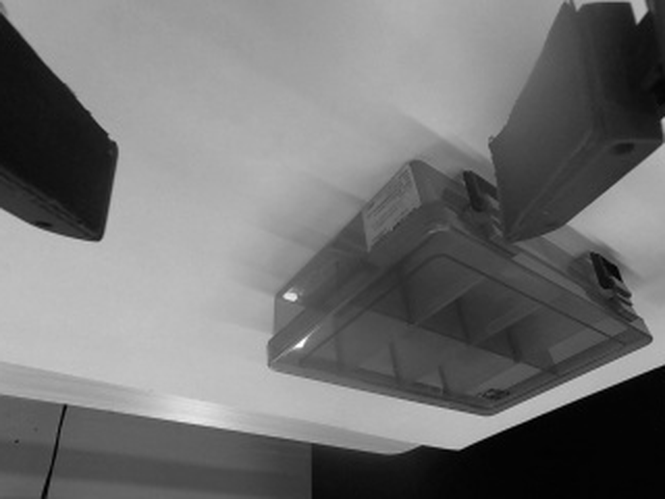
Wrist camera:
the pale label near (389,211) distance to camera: 8 inches
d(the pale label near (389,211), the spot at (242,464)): 59 inches
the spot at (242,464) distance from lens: 58 inches
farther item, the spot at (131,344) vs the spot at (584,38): The spot at (131,344)
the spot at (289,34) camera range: 6 inches
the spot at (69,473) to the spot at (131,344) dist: 46 inches
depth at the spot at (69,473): 47 inches
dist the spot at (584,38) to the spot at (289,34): 5 inches
